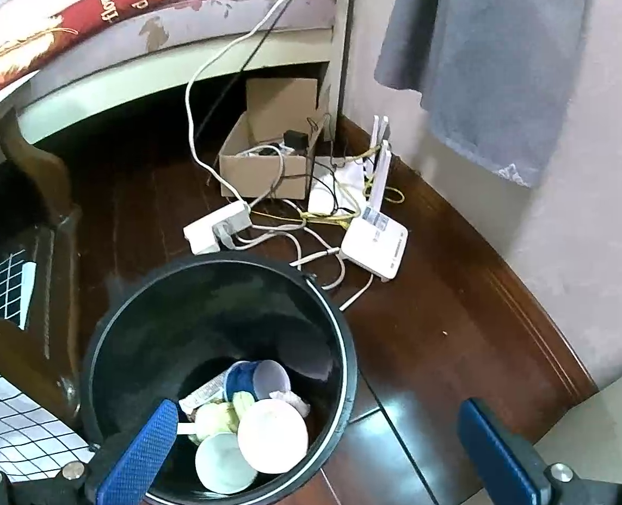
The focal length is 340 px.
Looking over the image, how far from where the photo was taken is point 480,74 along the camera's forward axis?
11.60 inches

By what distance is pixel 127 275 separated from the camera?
618 millimetres

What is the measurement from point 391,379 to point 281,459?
10.46 inches

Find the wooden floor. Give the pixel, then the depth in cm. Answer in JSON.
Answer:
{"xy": [422, 320], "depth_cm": 55.4}

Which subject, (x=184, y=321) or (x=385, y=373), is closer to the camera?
(x=184, y=321)

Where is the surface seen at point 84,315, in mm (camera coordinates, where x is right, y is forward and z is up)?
(-458, 550, -108)

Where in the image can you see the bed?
(106, 10)

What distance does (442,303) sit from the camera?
57.7 centimetres

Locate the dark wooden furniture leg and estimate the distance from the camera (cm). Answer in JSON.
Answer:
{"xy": [51, 233], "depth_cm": 59.0}

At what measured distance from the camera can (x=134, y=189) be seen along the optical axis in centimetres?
82.2

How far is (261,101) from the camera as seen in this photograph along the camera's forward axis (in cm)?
84.8

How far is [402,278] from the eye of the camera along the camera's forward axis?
615 mm

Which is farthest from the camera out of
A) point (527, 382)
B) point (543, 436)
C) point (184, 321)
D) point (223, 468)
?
point (527, 382)

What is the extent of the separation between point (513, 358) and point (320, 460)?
1.523ft

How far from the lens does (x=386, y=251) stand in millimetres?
623

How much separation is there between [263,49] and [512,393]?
891mm

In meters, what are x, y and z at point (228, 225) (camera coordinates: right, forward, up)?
(-0.162, 0.645, 0.056)

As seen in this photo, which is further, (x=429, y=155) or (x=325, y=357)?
(x=429, y=155)

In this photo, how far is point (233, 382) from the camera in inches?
15.83

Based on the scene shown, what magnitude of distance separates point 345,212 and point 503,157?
418 millimetres
